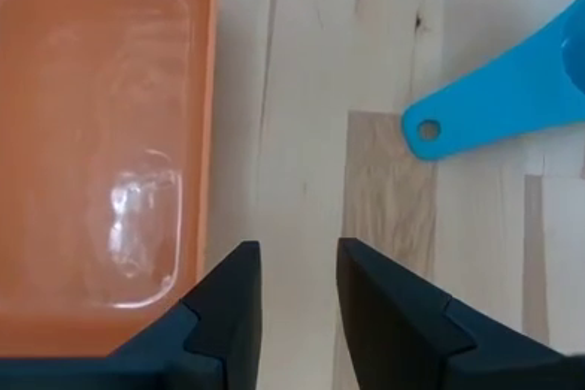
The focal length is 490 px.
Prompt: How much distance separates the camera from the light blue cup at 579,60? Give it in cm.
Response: approx. 22.4 cm

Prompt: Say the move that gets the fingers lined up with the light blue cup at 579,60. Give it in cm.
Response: 14.2 cm right, 3.0 cm up

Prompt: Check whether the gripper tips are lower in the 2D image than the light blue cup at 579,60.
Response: yes

